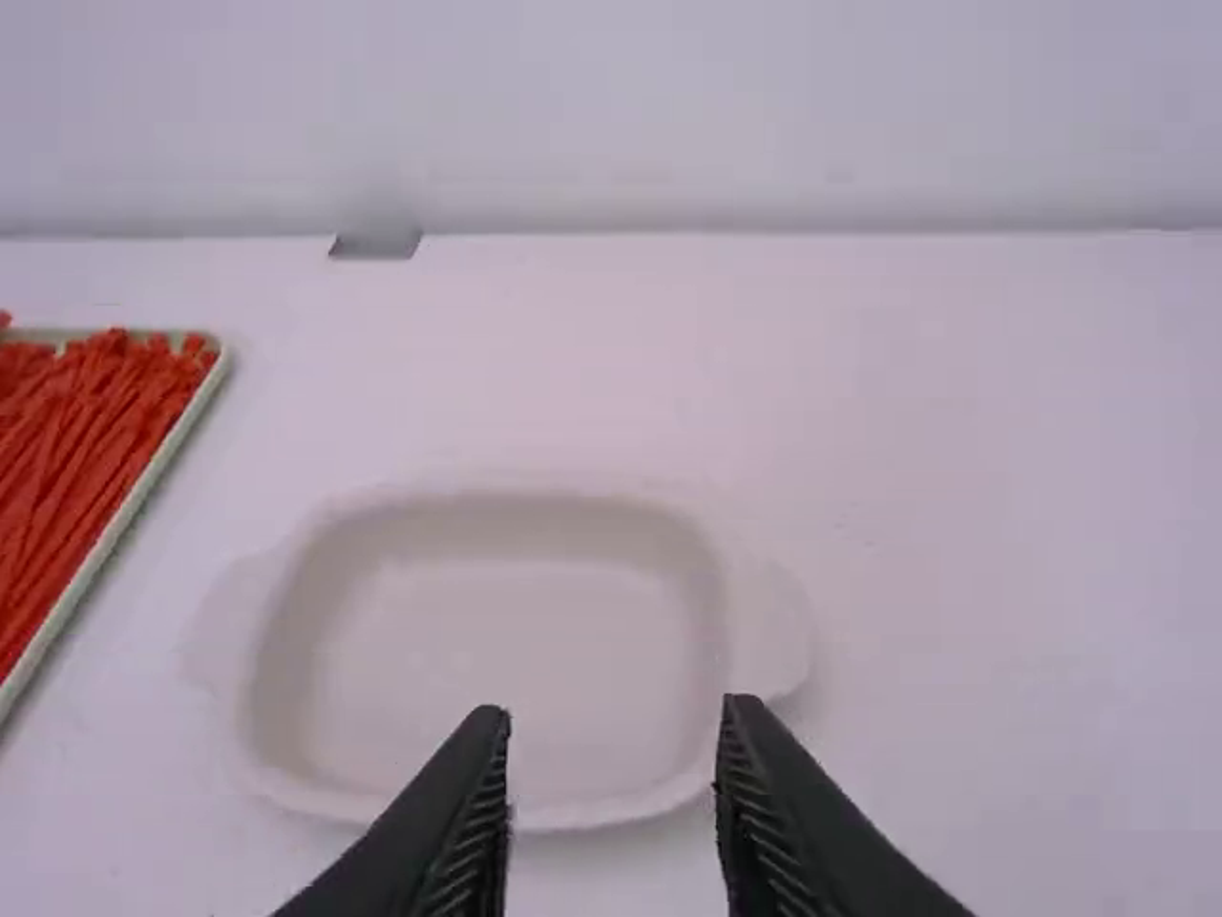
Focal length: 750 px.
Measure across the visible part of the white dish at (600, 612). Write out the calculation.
Physical size ≈ 23.7 cm
Edges: (189, 656), (806, 656)
Size in the image = 806 - 189 = 617 px
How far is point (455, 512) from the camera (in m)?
0.341
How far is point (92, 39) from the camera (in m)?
0.491
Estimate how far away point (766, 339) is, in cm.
45.3
